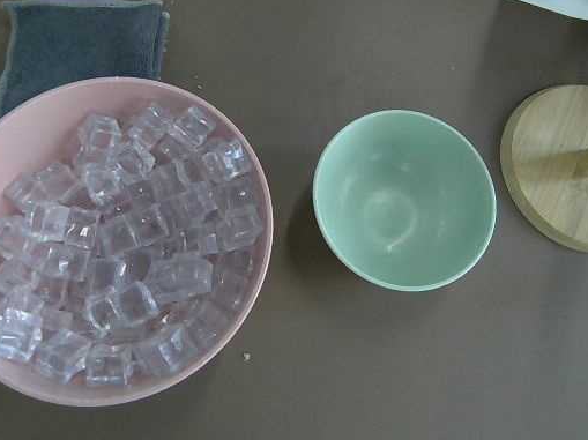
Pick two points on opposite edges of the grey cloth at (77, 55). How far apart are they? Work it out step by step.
Physical span ≈ 12.8 cm
Edges: (7, 50), (161, 63)
Span in pixels = sqrt((161 - 7)^2 + (63 - 50)^2) = 155 px
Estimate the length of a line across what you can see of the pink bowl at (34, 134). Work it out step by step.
Physical span ≈ 19.7 cm
Edges: (102, 79), (102, 404)
Span in pixels = 404 - 79 = 325 px
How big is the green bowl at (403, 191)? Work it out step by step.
Physical span ≈ 13.3 cm
Edges: (337, 134), (471, 267)
Span in pixels = sqrt((471 - 337)^2 + (267 - 134)^2) = 189 px
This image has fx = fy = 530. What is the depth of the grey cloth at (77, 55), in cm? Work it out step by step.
Distance = focal length * physical span / span in pixels = 530 * 12.8 / 155 = 43.8 cm
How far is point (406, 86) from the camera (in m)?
0.48
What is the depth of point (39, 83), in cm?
43.6
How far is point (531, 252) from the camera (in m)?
0.44
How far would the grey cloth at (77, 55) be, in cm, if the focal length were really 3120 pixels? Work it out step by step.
Distance = focal length * physical span / span in pixels = 3120 * 12.8 / 155 = 257.7 cm
